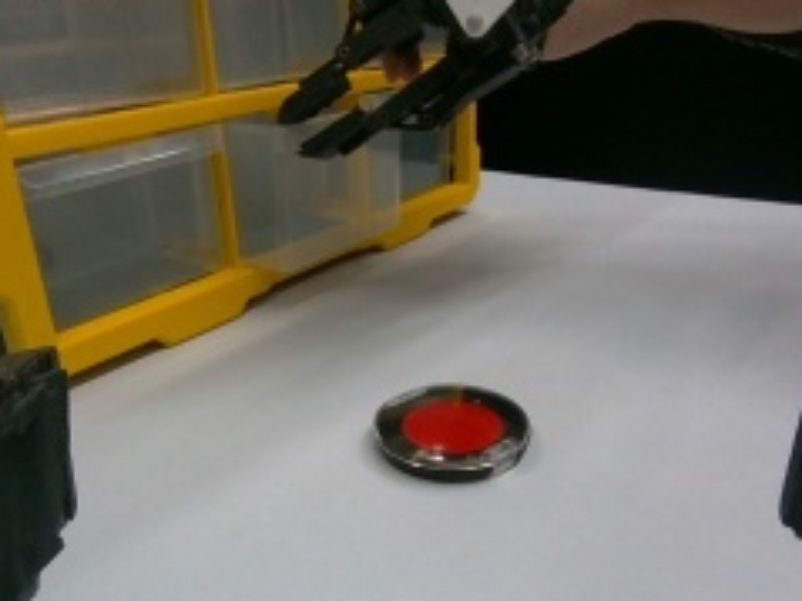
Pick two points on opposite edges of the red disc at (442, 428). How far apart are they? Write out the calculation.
Physical size ≈ 4.0 cm
Endpoints: (404, 428), (505, 428)
Apparent size = 505 - 404 = 101 px
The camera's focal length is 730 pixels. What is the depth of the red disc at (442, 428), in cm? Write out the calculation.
Depth = focal length * physical size / apparent size = 730 * 4.0 / 101 = 28.9 cm
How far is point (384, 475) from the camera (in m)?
0.28
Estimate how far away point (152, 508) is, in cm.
26.4
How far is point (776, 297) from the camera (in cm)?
41.2
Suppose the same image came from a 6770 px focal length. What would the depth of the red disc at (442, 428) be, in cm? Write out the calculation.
Depth = focal length * physical size / apparent size = 6770 * 4.0 / 101 = 268.1 cm
